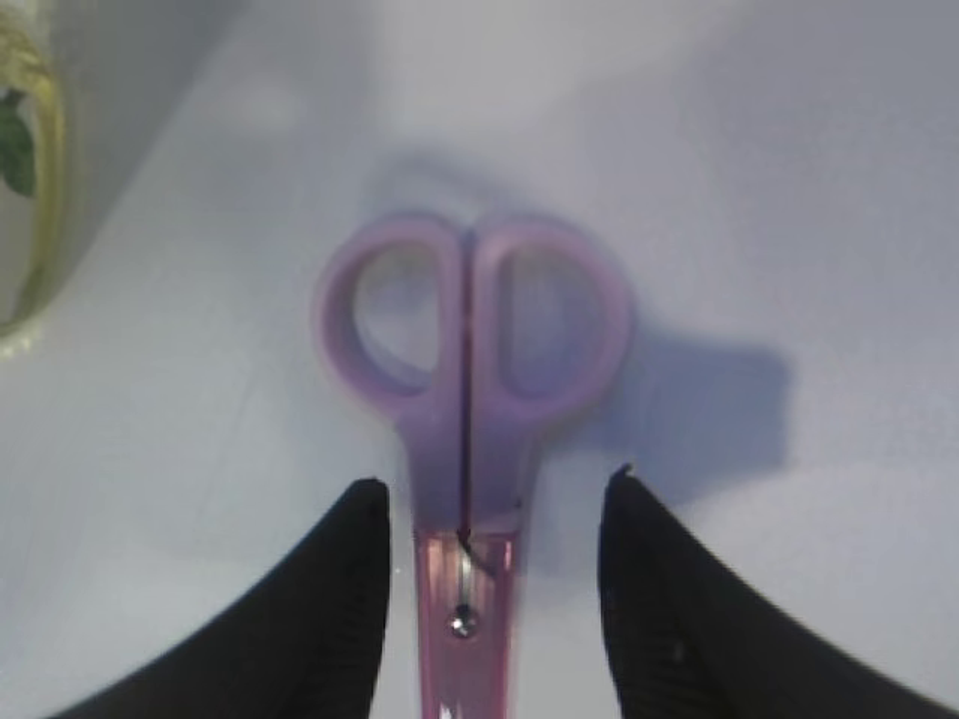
Tell me the sideways distance I'd have to cover to line up with the pink scissors seen at x=469, y=382. (in centimeters) Answer in a sentence. I need to move sideways to line up with the pink scissors seen at x=469, y=382, and the move is 0.4cm left.
Along the approach direction, how far is the pink scissors seen at x=469, y=382 past the fingertips? (in centimeters) Answer in a sentence. The gripper's remaining advance to be level with the pink scissors seen at x=469, y=382 is 1.7cm.
